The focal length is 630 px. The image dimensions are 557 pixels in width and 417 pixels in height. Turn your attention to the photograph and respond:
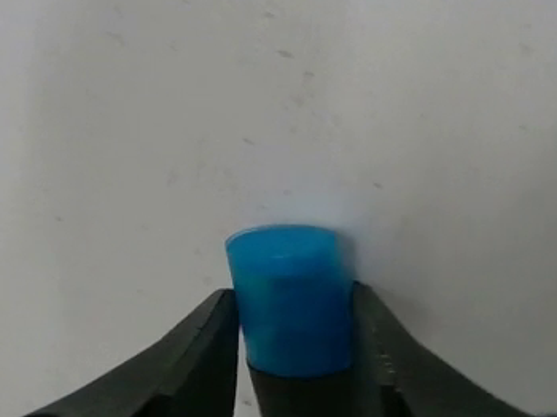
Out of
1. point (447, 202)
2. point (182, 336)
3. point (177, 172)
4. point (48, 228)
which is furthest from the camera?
point (48, 228)

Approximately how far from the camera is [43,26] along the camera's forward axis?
5.91 inches

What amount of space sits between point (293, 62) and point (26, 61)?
6.8 centimetres

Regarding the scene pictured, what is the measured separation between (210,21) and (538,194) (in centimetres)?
7.7

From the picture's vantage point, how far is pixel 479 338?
142 mm

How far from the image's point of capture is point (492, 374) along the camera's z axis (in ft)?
0.474

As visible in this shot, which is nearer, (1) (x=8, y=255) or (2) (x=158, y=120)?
(2) (x=158, y=120)

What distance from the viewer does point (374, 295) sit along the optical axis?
134 millimetres

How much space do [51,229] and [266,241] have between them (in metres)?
0.068

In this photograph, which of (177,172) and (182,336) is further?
(177,172)

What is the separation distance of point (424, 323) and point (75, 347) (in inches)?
4.19

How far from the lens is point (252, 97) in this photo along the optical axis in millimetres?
138

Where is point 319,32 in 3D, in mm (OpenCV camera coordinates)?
(8, -35, 127)

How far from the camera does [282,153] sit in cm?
14.1

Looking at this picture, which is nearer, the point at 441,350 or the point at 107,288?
the point at 441,350

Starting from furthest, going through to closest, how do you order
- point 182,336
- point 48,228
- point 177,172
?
point 48,228
point 177,172
point 182,336

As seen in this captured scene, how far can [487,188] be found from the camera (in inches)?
5.02

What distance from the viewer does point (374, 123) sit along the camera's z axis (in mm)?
131

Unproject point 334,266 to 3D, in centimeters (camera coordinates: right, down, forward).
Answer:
(1.3, 1.3, 14.0)

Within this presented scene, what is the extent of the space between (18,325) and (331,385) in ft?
0.345

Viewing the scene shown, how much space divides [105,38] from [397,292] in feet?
0.289

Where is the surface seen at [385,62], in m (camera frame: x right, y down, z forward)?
(0.021, -0.029, 0.125)

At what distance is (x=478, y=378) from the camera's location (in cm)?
14.6
